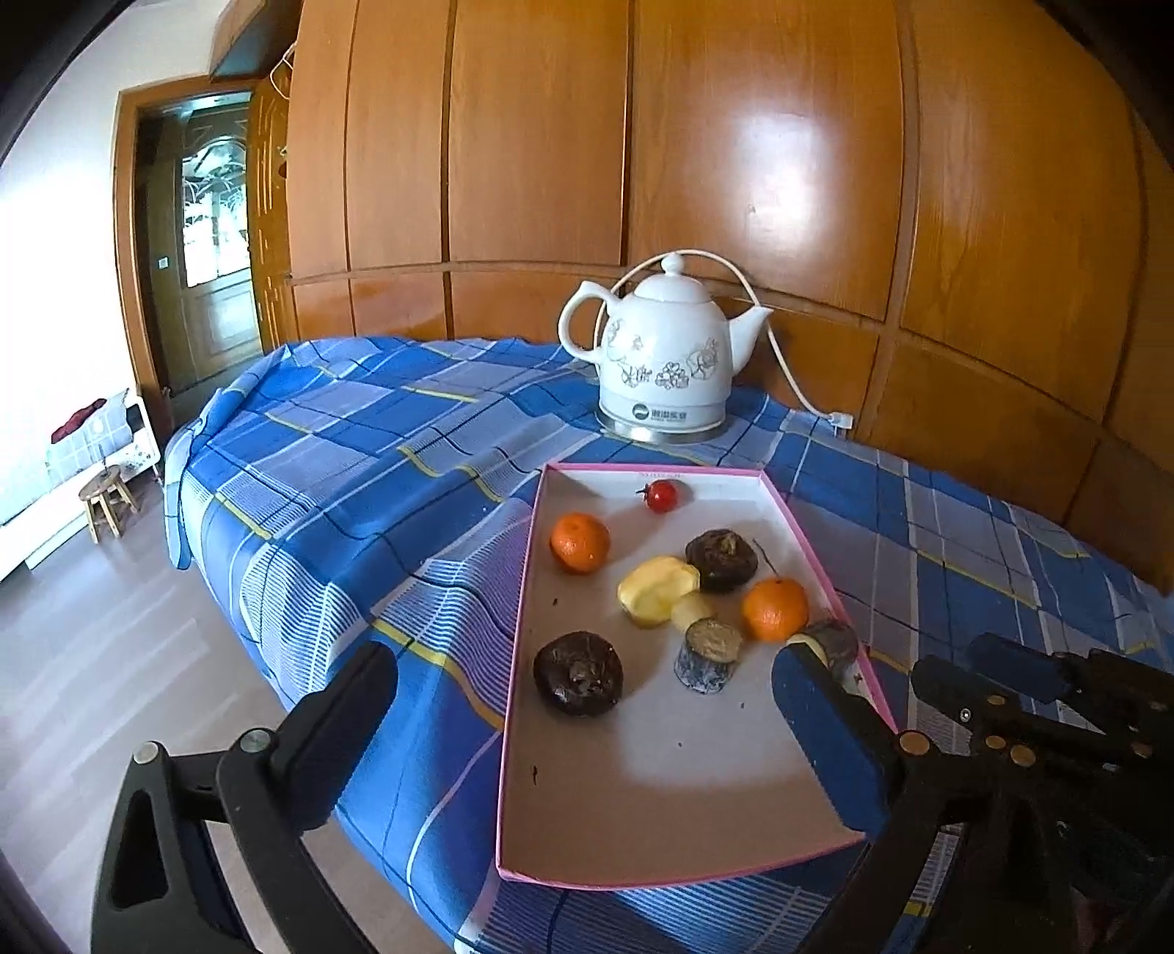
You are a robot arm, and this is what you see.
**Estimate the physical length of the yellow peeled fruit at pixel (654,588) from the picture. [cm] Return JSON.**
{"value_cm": 4.7}

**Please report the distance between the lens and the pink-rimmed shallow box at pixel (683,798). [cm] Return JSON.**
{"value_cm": 17.5}

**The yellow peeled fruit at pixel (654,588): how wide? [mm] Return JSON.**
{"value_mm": 33}

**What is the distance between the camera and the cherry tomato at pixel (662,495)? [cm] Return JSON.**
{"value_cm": 35.1}

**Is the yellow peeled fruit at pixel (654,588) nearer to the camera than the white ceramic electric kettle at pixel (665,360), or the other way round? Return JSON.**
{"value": "yellow peeled fruit"}

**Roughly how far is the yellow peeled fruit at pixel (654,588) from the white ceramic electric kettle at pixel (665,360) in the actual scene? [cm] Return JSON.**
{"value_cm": 25.5}

